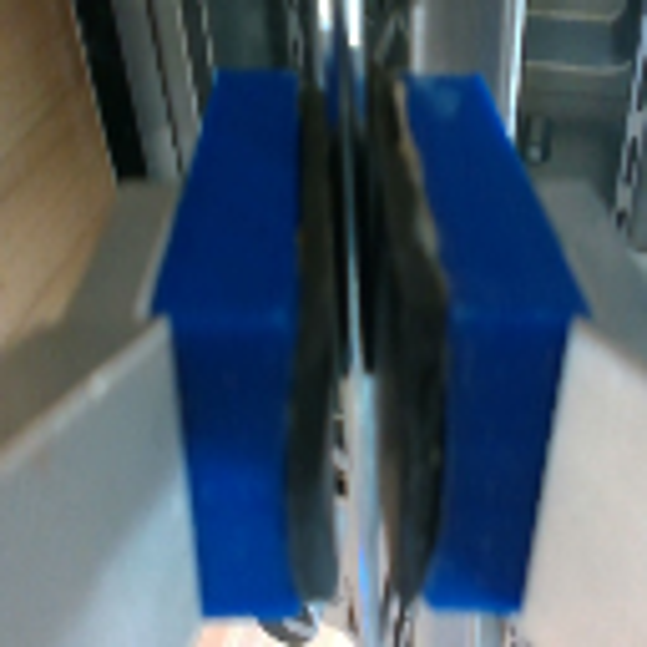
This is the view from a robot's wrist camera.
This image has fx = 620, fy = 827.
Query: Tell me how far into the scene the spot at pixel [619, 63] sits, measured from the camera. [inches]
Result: 13.6 in
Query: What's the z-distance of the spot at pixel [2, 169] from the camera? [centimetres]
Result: 15.8 cm
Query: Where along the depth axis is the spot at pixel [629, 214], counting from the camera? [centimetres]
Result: 25.7 cm
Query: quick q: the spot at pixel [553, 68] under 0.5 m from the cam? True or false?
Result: True
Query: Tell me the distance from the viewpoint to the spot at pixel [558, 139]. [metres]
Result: 0.348 m
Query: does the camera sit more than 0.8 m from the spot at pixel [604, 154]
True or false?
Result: False
